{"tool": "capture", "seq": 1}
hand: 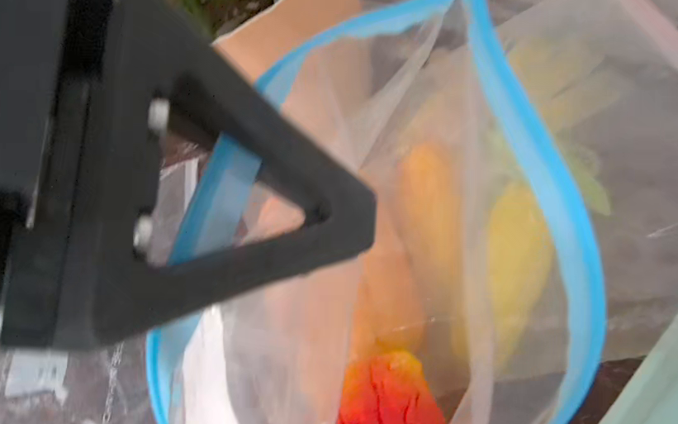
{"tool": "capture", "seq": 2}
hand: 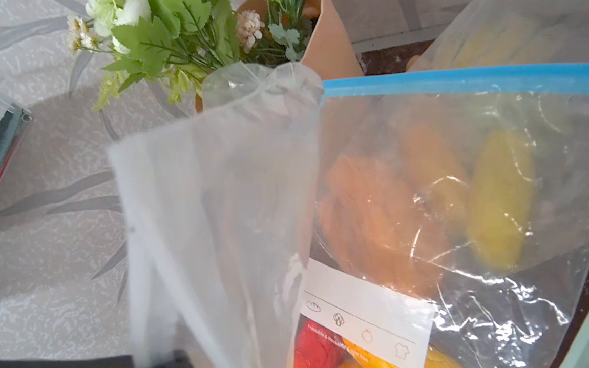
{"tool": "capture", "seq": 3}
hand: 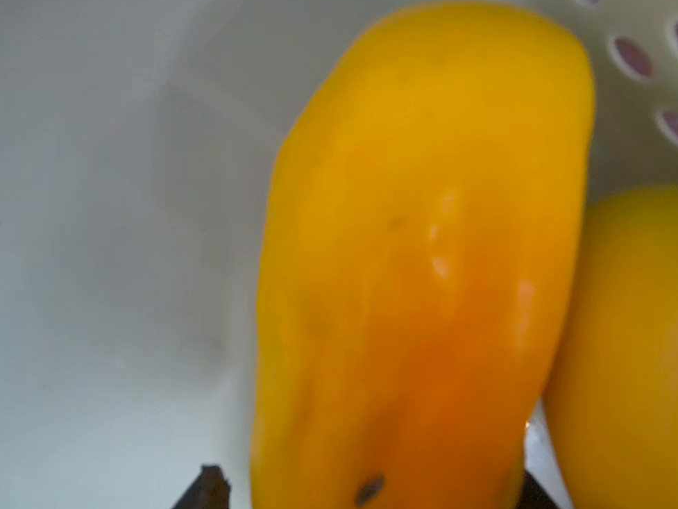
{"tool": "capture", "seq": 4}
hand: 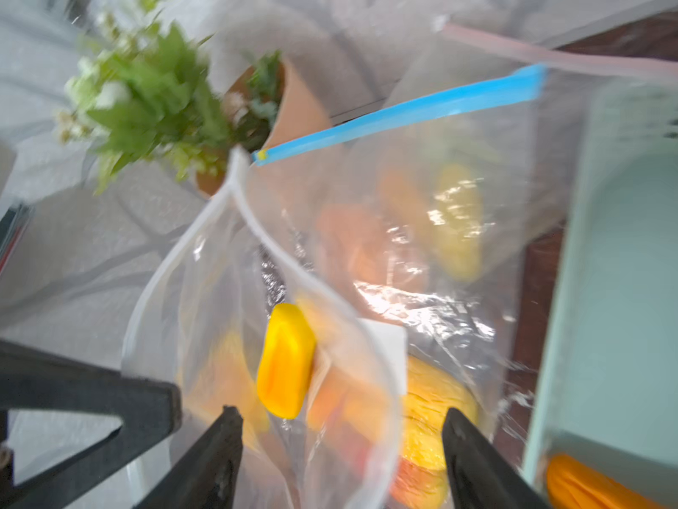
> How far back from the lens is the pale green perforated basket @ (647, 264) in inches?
9.3
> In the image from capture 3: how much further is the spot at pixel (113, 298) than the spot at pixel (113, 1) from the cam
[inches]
0.8
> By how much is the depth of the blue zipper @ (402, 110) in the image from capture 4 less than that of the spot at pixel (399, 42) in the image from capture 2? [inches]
15.1
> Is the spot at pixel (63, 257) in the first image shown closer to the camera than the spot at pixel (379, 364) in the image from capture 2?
yes
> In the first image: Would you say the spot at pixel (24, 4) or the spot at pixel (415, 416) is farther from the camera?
spot at pixel (415, 416)
